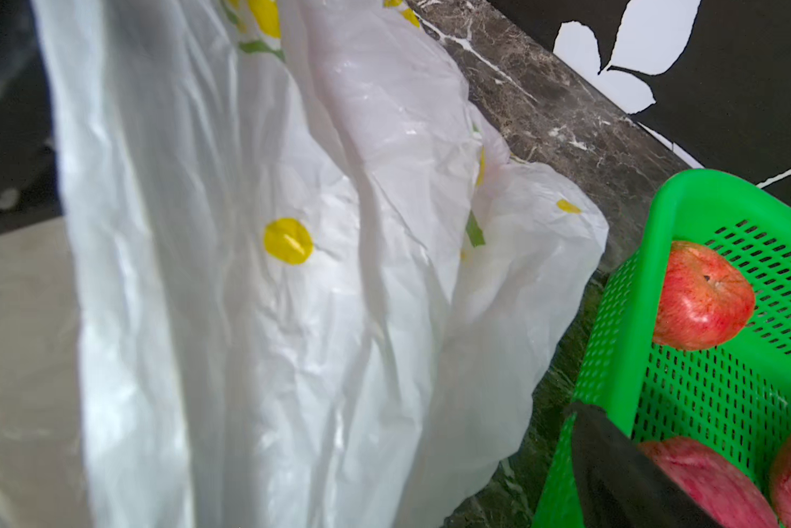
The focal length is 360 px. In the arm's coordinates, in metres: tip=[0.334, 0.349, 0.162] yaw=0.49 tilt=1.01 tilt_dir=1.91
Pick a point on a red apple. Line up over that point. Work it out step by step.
Red apple: pixel (700, 471)
Going straight down, the gripper lands at: (360, 438)
Error right in the picture ≈ 0.170 m
Error up in the picture ≈ -0.013 m
Picture right, in the arm's axes = (cos(yaw), sin(yaw)) = (cos(0.49), sin(0.49)) = (0.882, 0.471)
Picture up, in the arm's axes = (-sin(yaw), cos(yaw)) = (-0.471, 0.882)
Move = error right * picture right + error up * picture up = 0.170 * (0.882, 0.471) + (-0.013) * (-0.471, 0.882) = (0.156, 0.069) m
New position = tip + move = (0.334, 0.349) + (0.156, 0.069) = (0.490, 0.418) m
Distance to move = sqrt(0.156^2 + 0.069^2) = 0.171 m
Lined up before moving (within 0.02 m)? 0.171 >= 0.02, so no
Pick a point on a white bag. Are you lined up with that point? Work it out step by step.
White bag: pixel (315, 255)
Going straight down, the gripper lands at: (360, 438)
Error right in the picture ≈ -0.034 m
Error up in the picture ≈ 0.040 m
Picture right, in the arm's axes = (cos(yaw), sin(yaw)) = (cos(0.49), sin(0.49)) = (0.882, 0.471)
Picture up, in the arm's axes = (-sin(yaw), cos(yaw)) = (-0.471, 0.882)
Move = error right * picture right + error up * picture up = -0.034 * (0.882, 0.471) + 0.040 * (-0.471, 0.882) = (-0.049, 0.019) m
New position = tip + move = (0.334, 0.349) + (-0.049, 0.019) = (0.285, 0.368) m
Distance to move = sqrt((-0.049)^2 + 0.019^2) = 0.053 m
Lined up (within 0.02 m)? 0.053 >= 0.02, so no
